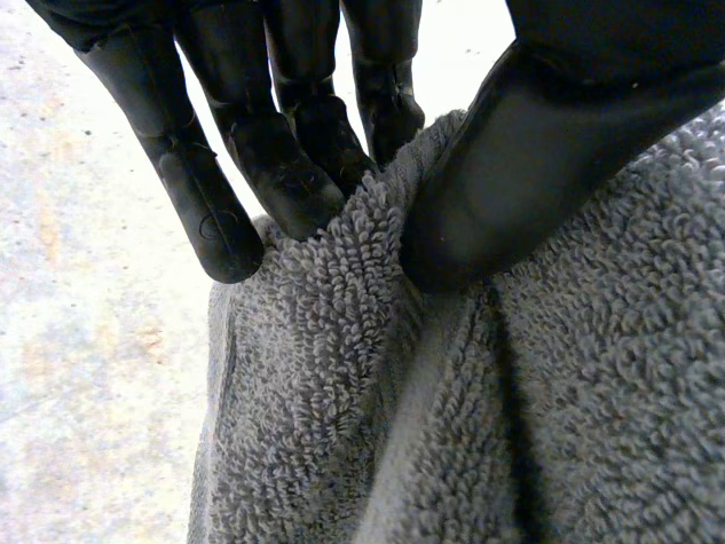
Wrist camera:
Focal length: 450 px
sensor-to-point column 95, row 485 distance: 581mm
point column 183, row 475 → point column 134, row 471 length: 63mm
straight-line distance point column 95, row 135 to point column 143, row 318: 288mm
